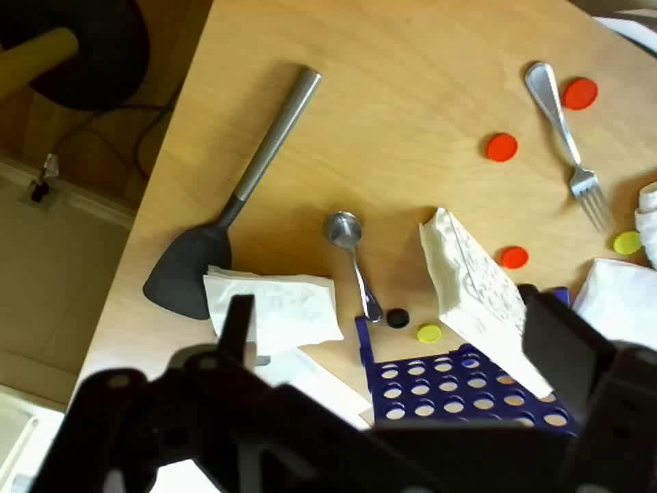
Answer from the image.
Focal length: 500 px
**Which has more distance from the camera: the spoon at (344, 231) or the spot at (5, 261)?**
the spot at (5, 261)

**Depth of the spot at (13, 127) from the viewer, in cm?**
~132.3 centimetres

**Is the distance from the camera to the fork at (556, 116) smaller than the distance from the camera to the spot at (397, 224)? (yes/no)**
yes

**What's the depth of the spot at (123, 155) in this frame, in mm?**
~1355 millimetres

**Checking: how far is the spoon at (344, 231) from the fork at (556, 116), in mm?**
~252 millimetres

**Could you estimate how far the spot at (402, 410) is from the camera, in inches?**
~24.3 inches

